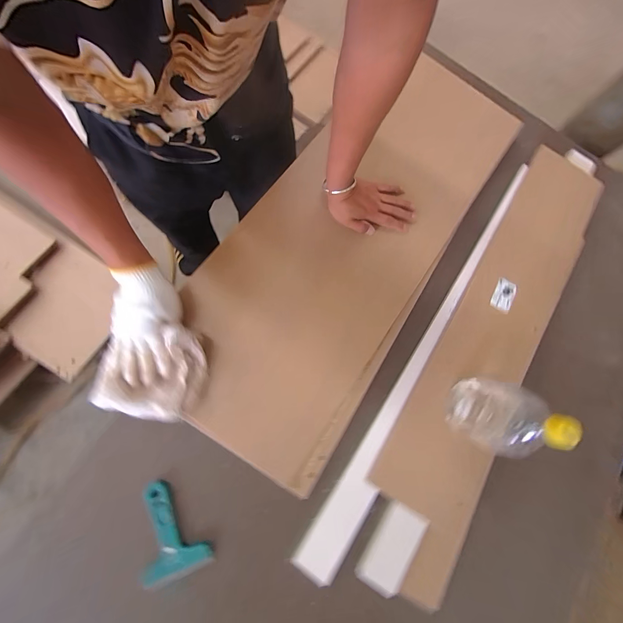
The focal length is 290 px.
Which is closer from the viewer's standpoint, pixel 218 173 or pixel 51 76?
pixel 51 76

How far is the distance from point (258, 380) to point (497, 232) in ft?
1.85

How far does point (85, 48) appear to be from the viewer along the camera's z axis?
220 mm

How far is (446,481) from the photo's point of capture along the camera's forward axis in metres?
0.48

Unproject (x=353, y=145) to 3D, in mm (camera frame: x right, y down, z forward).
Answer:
(65, -255, 442)

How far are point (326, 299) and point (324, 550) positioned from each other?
16.55 inches

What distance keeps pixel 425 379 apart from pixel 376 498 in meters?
0.22

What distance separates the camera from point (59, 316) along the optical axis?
34.73 inches

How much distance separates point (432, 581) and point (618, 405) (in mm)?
526

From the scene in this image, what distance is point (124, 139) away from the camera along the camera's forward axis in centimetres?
47.0

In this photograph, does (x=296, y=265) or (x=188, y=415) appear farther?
(x=296, y=265)

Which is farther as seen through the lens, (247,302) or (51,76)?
(247,302)

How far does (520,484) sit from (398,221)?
531 mm

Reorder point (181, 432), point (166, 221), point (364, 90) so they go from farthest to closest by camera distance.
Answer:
1. point (166, 221)
2. point (181, 432)
3. point (364, 90)

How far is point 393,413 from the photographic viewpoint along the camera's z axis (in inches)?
20.43

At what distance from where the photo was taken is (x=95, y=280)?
0.95 metres

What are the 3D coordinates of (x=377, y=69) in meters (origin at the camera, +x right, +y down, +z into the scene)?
(0.076, -0.279, 0.331)

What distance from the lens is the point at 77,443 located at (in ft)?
3.54

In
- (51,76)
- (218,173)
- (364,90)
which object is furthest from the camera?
(218,173)

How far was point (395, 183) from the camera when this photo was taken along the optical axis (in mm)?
587

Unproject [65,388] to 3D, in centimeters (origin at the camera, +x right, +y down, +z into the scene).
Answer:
(-86.2, 26.9, 100.7)

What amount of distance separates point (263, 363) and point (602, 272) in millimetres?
812

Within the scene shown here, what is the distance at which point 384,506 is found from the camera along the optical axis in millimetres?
475
